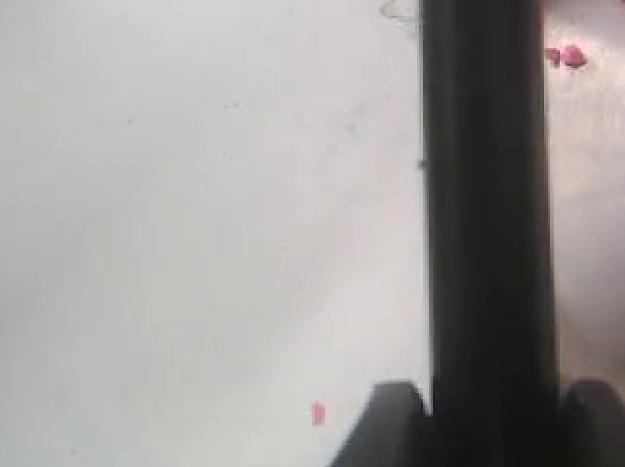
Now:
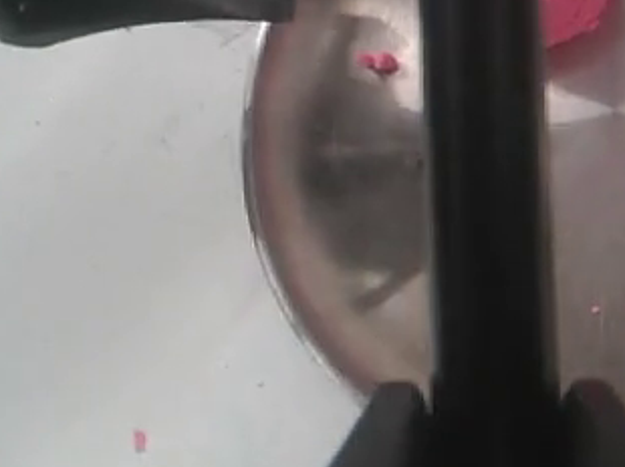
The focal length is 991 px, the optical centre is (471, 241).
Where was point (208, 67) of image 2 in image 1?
[396, 55]
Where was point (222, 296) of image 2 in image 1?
[398, 281]
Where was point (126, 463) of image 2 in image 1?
[299, 435]
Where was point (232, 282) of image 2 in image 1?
[408, 268]
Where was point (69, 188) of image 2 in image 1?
[259, 168]
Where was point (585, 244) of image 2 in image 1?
out of view
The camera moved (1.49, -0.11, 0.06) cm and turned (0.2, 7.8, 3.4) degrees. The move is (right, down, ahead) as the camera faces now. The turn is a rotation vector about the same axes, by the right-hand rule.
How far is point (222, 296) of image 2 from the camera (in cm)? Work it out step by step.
Same point in image 1: (398, 281)
Lens distortion: small
Without the rotation = (398, 281) rotated by (-0.2, -7.8, -3.4) degrees = (263, 294)
Shift in x = 263 - 222 = 41 px
Pixels from centre = 263 - 471 = -208 px
Depth = (focal length * move right - pixels from centre * move ahead) / shift = (991 * 1.49 - (-208) * 0.06) / 41 = (1476.59 - (-12.48)) / 41 = 1489.07 / 41 = 36.3 cm
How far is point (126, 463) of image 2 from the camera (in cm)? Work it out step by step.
Same point in image 1: (299, 435)
Lens distortion: small
Without the rotation = (299, 435) rotated by (-0.2, -7.8, -3.4) degrees = (168, 459)
Shift in x = 168 - 126 = 42 px
Pixels from centre = 168 - 471 = -303 px
Depth = (focal length * move right - pixels from centre * move ahead) / shift = (991 * 1.49 - (-303) * 0.06) / 42 = (1476.59 - (-18.18)) / 42 = 1494.77 / 42 = 35.6 cm
